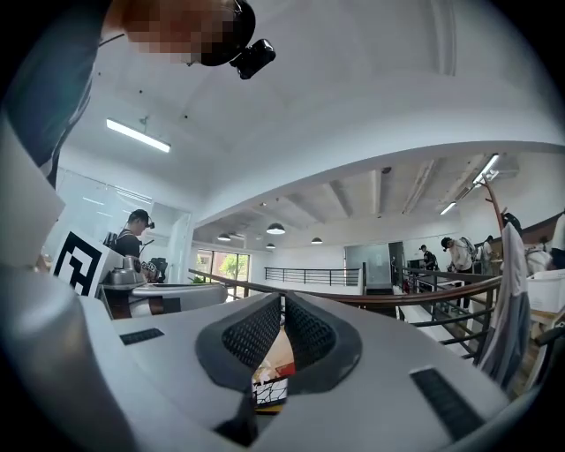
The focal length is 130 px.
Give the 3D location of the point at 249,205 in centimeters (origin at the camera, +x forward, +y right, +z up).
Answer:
(204.6, -54.2, 34.2)

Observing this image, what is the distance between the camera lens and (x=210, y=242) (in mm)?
5485

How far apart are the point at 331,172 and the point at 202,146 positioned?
2869 mm

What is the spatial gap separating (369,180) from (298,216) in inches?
133.25

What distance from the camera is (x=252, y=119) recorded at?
2053 mm

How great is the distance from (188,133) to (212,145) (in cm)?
56.5

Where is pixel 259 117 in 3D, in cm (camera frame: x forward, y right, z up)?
(202.4, -43.6, 200.3)

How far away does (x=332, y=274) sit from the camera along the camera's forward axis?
626.4 centimetres

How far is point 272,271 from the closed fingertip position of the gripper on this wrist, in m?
8.39

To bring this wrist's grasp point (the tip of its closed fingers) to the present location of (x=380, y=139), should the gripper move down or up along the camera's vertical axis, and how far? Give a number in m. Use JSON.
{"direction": "up", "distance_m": 0.864}

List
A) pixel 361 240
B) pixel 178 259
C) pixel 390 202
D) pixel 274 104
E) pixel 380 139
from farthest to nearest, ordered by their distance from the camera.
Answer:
pixel 361 240
pixel 390 202
pixel 178 259
pixel 274 104
pixel 380 139

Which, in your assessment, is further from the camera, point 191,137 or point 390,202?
point 390,202

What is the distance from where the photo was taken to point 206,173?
307.9 cm

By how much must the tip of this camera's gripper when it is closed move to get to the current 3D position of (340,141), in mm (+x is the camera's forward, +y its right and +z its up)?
(1092, 601, 949)

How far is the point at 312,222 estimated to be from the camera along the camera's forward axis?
6831 mm

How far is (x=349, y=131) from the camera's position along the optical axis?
1163 mm

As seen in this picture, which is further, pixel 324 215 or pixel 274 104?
pixel 324 215

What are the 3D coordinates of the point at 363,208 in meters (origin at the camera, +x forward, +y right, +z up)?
(5.315, 3.488, 0.798)

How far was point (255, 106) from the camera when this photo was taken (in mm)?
1801

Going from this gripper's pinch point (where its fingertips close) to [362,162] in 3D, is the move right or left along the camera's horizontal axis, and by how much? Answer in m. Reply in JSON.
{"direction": "right", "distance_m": 0.727}

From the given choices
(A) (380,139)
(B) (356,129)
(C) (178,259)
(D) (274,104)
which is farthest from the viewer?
(C) (178,259)

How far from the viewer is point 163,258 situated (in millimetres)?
3427

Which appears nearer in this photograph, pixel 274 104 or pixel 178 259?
pixel 274 104

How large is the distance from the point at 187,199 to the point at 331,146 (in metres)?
3.13

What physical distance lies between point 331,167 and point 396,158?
61.9cm

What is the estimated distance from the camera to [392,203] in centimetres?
441.4

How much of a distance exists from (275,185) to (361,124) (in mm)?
1204
